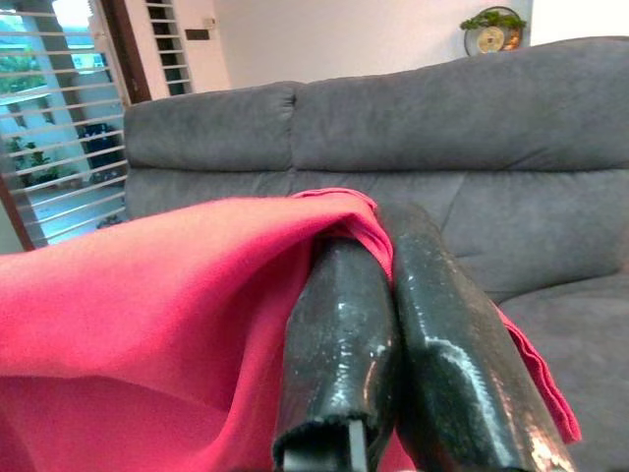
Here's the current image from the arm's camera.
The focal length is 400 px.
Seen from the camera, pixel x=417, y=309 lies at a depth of 5.8 centimetres.
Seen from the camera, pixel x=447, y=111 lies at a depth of 74.1 centimetres.
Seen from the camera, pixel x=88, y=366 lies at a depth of 7.4 centimetres.
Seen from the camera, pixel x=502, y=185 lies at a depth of 73.1 centimetres.
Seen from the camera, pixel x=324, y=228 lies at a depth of 7.0 centimetres.
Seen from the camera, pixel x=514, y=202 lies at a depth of 71.6 centimetres.
